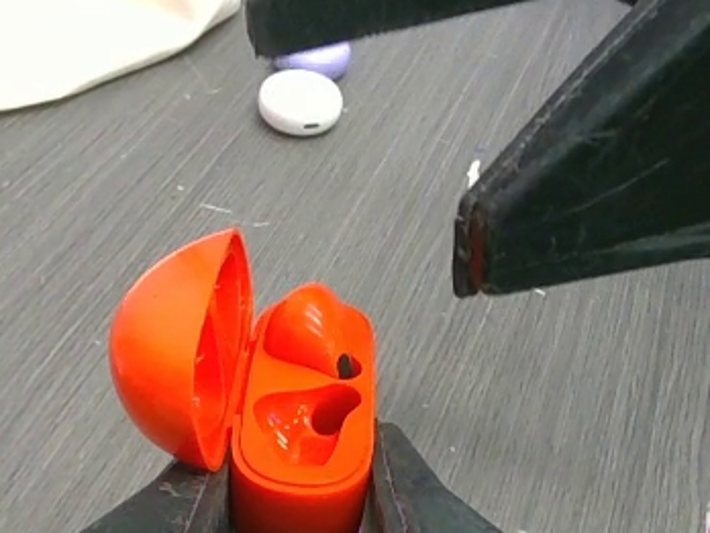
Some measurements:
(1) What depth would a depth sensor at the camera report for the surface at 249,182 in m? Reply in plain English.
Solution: The distance from the camera to the surface at 249,182 is 0.441 meters.
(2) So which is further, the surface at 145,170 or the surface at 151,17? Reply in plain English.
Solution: Between the surface at 145,170 and the surface at 151,17, the more distant from the lens is the surface at 151,17.
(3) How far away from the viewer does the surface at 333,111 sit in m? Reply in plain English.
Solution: The range from the camera to the surface at 333,111 is 0.477 meters.
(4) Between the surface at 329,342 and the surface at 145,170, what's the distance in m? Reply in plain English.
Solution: The surface at 329,342 and the surface at 145,170 sit about 0.333 meters from each other.
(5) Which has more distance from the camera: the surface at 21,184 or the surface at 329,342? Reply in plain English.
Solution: Given the surface at 329,342 and the surface at 21,184, the farther one from the lens is the surface at 21,184.
